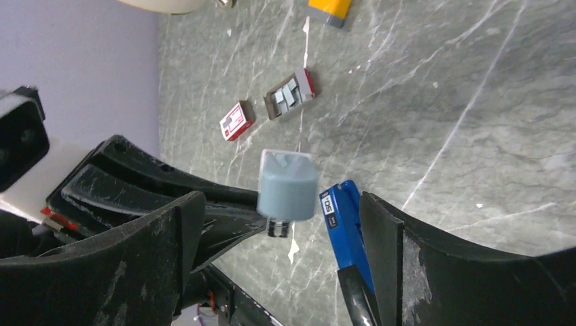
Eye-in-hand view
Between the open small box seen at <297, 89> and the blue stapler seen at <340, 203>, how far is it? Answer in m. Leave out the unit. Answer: 0.155
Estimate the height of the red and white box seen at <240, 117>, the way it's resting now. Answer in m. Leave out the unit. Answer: 0.017
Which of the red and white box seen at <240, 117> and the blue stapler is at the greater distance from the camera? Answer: red and white box
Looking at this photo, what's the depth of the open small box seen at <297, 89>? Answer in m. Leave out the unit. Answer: 0.371
